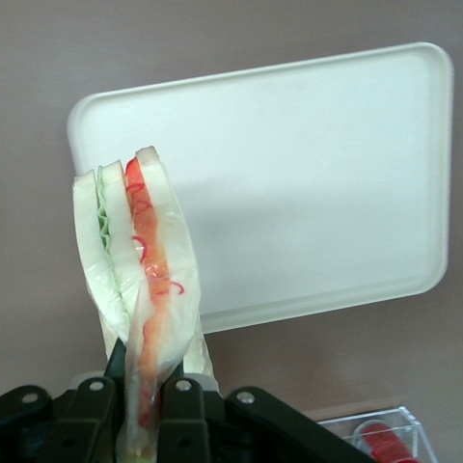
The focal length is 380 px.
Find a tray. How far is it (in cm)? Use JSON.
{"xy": [320, 184], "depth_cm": 39.2}
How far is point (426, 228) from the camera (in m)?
0.414
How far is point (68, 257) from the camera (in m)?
0.396
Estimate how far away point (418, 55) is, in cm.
36.8
